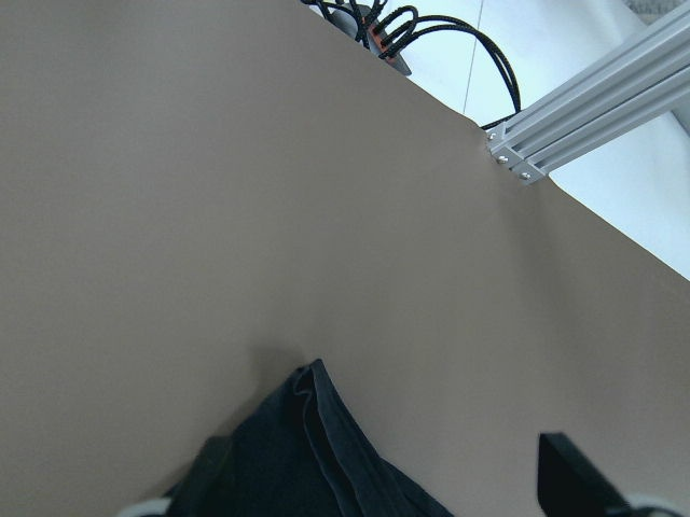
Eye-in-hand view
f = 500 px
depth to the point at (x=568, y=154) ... 485 mm.
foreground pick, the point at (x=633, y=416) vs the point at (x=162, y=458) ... The point at (x=162, y=458).
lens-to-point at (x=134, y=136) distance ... 325 mm.
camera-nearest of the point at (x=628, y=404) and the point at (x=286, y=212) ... The point at (x=286, y=212).
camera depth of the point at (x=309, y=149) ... 394 mm.
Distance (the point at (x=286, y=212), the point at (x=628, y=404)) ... 385 mm.
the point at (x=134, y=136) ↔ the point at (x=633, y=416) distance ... 506 mm.
